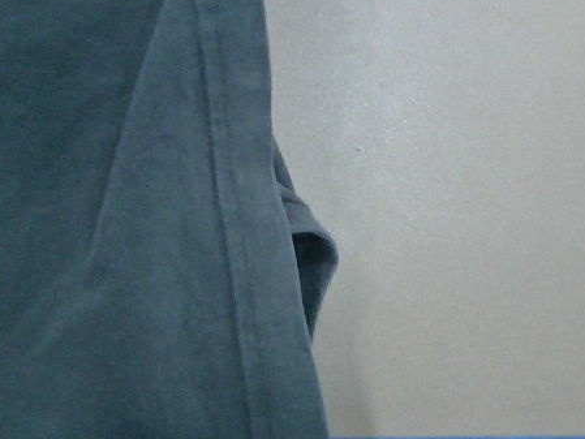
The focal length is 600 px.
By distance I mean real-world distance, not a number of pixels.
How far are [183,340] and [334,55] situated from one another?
0.13 meters

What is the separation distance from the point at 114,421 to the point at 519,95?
0.654 feet

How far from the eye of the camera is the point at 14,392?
169 mm

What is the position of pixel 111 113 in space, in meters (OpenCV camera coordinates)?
(-0.062, -0.036, 0.210)

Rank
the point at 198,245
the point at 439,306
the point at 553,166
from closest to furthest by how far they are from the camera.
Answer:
the point at 198,245 < the point at 439,306 < the point at 553,166

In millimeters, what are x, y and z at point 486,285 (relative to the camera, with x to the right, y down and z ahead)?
(71, 24, 217)

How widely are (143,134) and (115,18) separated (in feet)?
0.17

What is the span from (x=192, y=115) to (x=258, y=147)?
25mm

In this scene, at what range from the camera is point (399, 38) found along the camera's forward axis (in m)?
0.25

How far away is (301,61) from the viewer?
0.788 ft

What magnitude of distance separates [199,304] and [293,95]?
9.5 centimetres

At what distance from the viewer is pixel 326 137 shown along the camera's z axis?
0.753ft

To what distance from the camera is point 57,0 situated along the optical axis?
220 millimetres

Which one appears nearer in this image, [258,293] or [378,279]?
[258,293]

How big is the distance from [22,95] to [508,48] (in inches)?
7.74

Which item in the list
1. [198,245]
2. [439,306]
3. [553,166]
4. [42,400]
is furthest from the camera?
[553,166]

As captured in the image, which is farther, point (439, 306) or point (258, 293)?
point (439, 306)

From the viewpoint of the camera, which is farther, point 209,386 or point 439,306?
point 439,306

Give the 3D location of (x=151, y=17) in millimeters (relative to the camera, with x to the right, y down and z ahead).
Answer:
(-52, -74, 224)

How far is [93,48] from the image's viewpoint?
0.22 m

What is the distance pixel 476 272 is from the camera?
218mm

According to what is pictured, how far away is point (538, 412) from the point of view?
203mm

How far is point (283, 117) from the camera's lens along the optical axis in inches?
9.05
